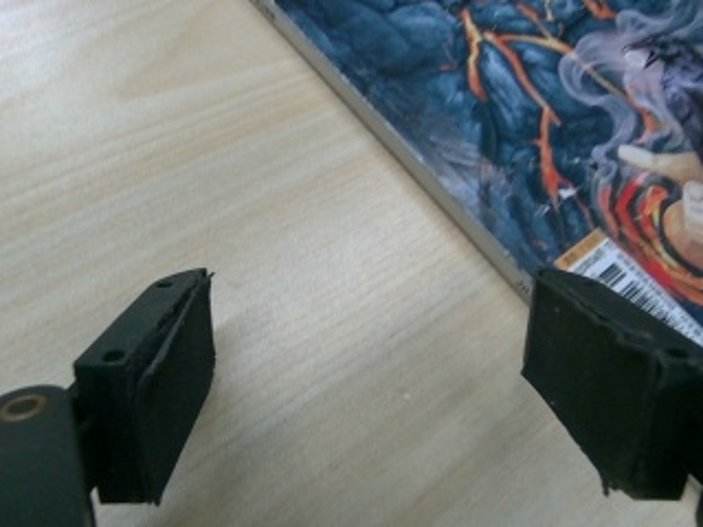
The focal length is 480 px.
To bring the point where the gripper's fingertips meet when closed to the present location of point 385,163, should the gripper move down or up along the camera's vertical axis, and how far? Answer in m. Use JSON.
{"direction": "up", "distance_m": 0.038}

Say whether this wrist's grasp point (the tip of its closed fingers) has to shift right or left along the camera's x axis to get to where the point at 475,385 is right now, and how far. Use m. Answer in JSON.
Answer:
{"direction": "right", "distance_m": 0.025}

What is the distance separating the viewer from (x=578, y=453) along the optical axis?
115 millimetres

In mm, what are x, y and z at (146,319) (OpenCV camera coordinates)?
(-31, 9, 71)

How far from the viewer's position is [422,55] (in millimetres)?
160

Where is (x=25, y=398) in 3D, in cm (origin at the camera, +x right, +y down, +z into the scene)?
(-4.3, 1.8, 6.1)

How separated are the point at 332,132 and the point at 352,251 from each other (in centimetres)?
4.1

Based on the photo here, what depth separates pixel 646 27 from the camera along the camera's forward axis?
0.184 meters

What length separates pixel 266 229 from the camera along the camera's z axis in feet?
0.418

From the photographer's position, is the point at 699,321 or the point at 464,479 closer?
the point at 464,479

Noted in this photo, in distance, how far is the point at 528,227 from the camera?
0.139 m

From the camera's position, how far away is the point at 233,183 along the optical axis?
0.434ft

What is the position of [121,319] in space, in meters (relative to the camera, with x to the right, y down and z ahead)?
(-0.035, 0.009, 0.072)

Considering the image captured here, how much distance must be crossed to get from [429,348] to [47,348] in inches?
3.54

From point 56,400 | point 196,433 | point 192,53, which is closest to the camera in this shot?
point 56,400

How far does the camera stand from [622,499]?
0.111m

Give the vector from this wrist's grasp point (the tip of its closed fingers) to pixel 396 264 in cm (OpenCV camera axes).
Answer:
(0.7, -0.7, 1.6)

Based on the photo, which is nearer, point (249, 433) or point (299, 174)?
point (249, 433)

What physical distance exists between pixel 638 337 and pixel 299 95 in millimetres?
118

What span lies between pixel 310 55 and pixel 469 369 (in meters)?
0.111

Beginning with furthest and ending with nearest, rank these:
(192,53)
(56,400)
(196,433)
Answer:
(192,53) → (196,433) → (56,400)

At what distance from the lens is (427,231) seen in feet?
0.445

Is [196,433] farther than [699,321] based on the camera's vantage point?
No

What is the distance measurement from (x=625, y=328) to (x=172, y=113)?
12.7 centimetres

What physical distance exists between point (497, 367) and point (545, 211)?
0.050 m

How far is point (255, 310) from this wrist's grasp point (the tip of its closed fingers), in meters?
0.030

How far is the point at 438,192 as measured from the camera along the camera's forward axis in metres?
0.141
